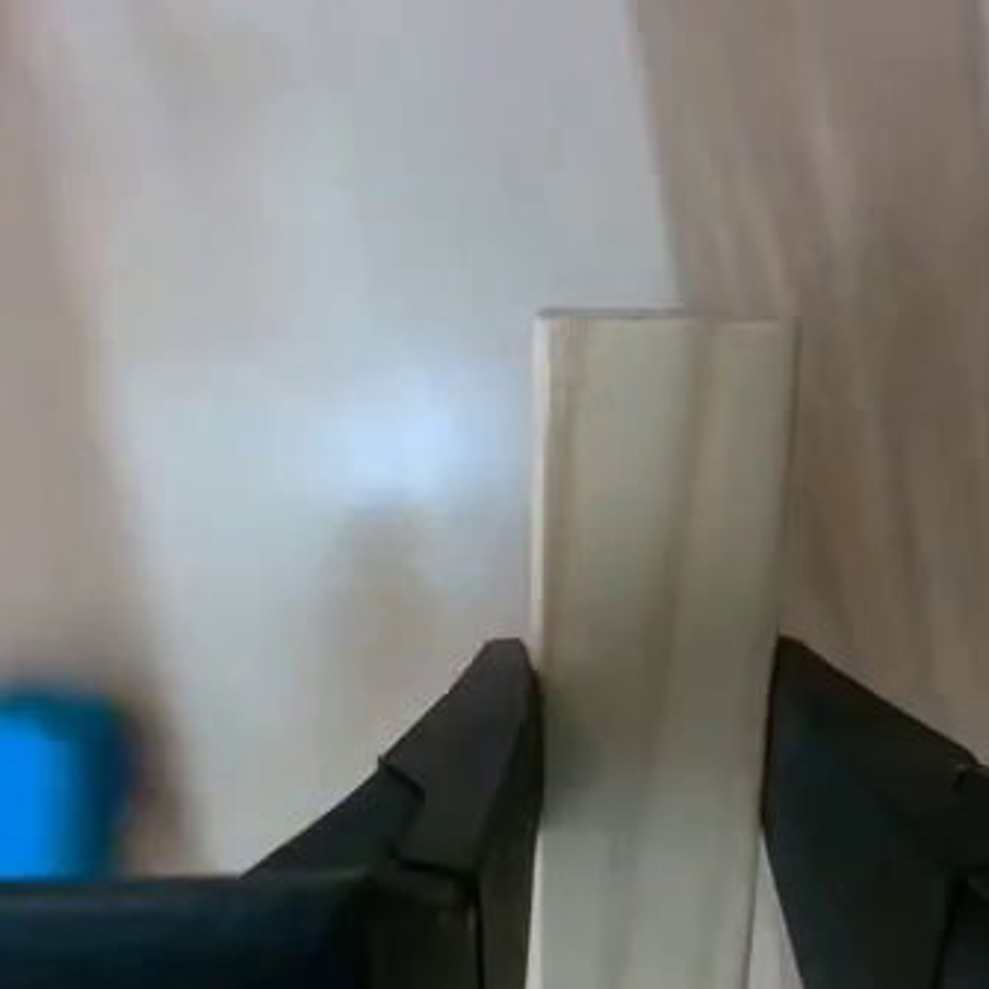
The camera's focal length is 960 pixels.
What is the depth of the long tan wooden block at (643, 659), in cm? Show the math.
True size ≈ 2.3 cm
Edges: (536, 656), (769, 664)
Size in pixels = √((769 − 536)² + (664 − 656)²) = 233 px
Depth = focal length × true size ÷ size in pixels = 960 × 2.3 ÷ 233 = 9.5 cm
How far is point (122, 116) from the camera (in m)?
0.14
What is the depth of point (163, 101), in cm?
14.1
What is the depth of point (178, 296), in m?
0.14
